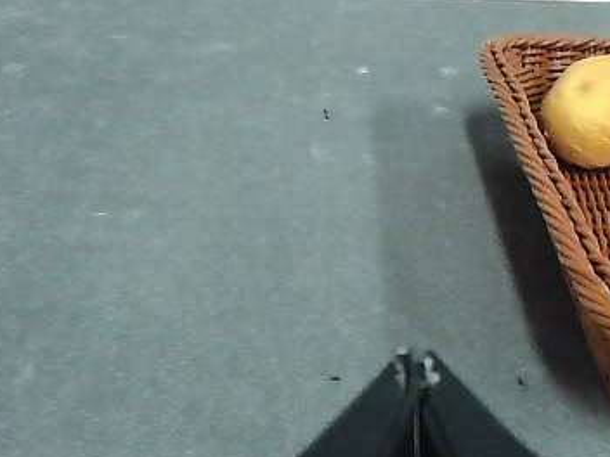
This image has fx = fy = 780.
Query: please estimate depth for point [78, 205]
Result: About 16.2 inches from the camera.
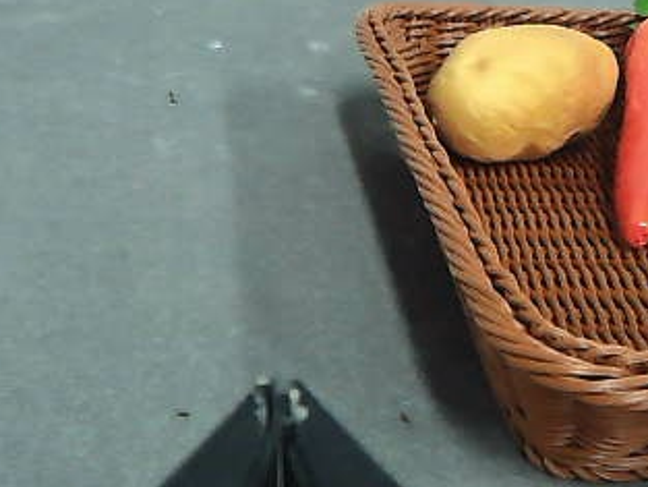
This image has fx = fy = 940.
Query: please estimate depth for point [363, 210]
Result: About 16.7 inches from the camera.
